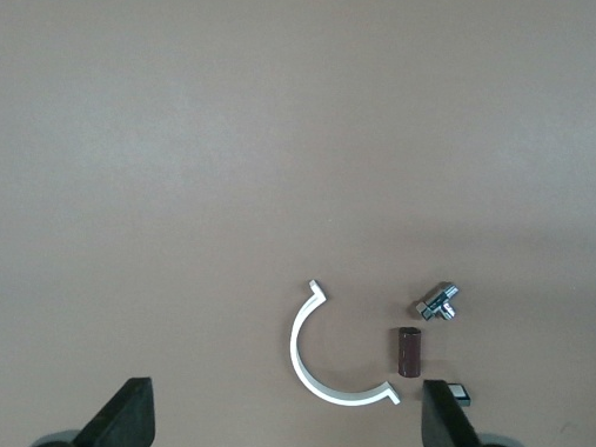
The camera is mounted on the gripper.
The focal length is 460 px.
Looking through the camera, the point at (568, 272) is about 60cm away.
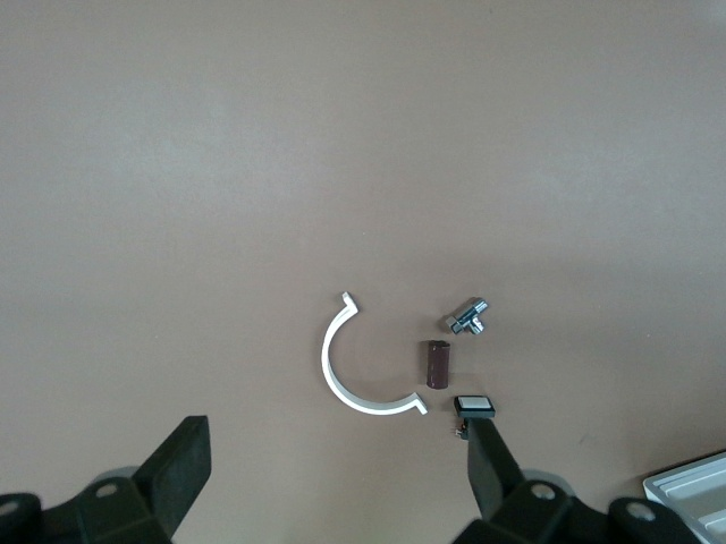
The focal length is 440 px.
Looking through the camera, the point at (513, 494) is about 11cm away.
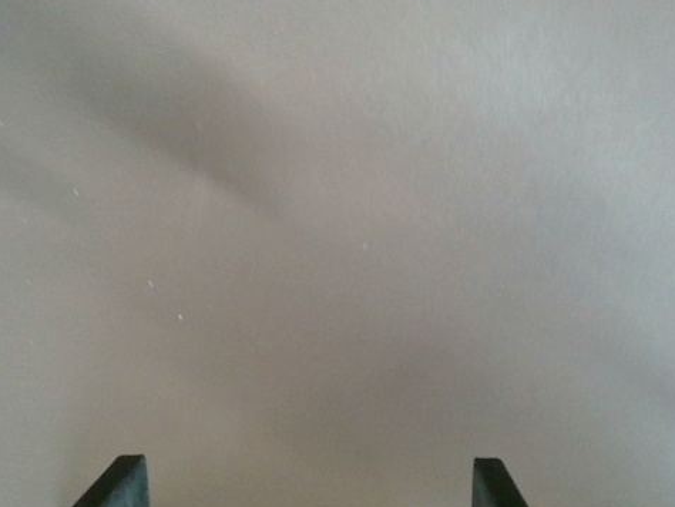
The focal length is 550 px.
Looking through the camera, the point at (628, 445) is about 39cm away.
